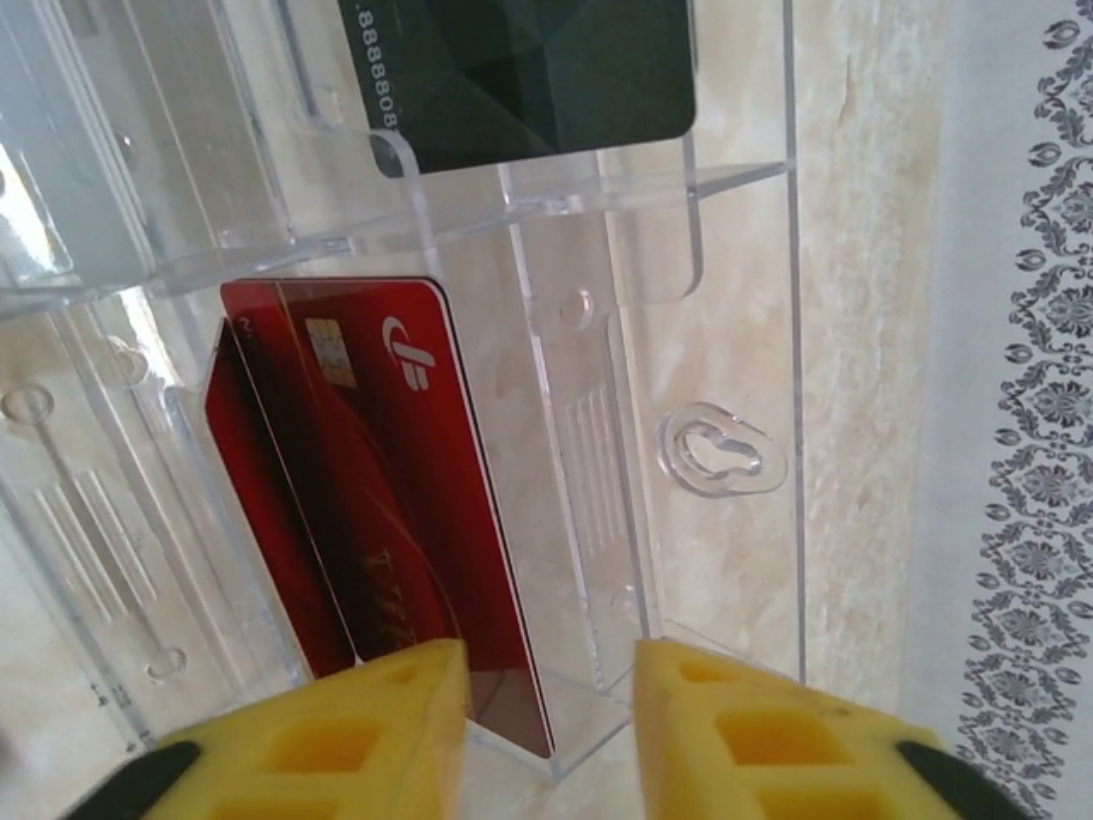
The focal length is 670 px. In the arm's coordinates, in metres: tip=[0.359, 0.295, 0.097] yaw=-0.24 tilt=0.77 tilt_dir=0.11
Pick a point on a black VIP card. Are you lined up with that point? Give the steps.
Black VIP card: at (484, 81)
Spot straight below the gripper: (467, 619)
Offset right in the picture ≈ 0.000 m
Offset up in the picture ≈ 0.078 m
Picture right, in the arm's axes = (cos(yaw), sin(yaw)) = (cos(-0.24), sin(-0.24)) = (0.971, -0.238)
Picture up, in the arm's axes = (-sin(yaw), cos(yaw)) = (0.238, 0.971)
Move = offset right × picture right + offset up × picture up = 0.000 × (0.971, -0.238) + 0.078 × (0.238, 0.971) = (0.019, 0.076) m
Goal = tip + move = (0.359, 0.295) + (0.019, 0.076) = (0.378, 0.371) m
Distance to move = √(0.019² + 0.076²) = 0.078 m
Lined up (within 0.02 m)? 0.078 ≥ 0.02, so no
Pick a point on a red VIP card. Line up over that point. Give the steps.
Red VIP card: at (366, 345)
Spot straight below the gripper: (467, 619)
Offset right in the picture ≈ -0.011 m
Offset up in the picture ≈ 0.044 m
Picture right, in the arm's axes = (cos(yaw), sin(yaw)) = (cos(-0.24), sin(-0.24)) = (0.971, -0.238)
Picture up, in the arm's axes = (-sin(yaw), cos(yaw)) = (0.238, 0.971)
Move = offset right × picture right + offset up × picture up = -0.011 × (0.971, -0.238) + 0.044 × (0.238, 0.971) = (0.000, 0.045) m
Goal = tip + move = (0.359, 0.295) + (0.000, 0.045) = (0.359, 0.340) m
Distance to move = √(0.000² + 0.045²) = 0.045 m
Lined up before moving (within 0.02 m)? 0.045 ≥ 0.02, so no
